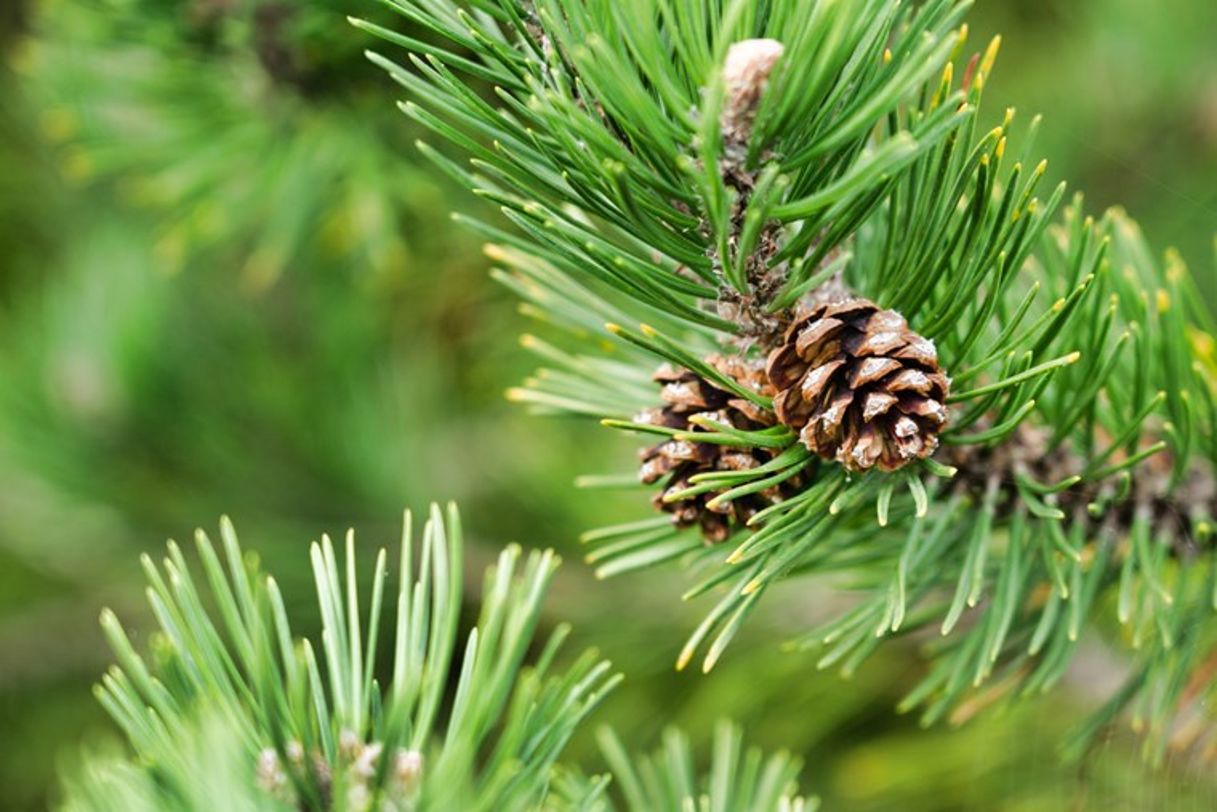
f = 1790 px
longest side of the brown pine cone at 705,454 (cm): 3.8
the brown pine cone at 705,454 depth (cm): 36.7
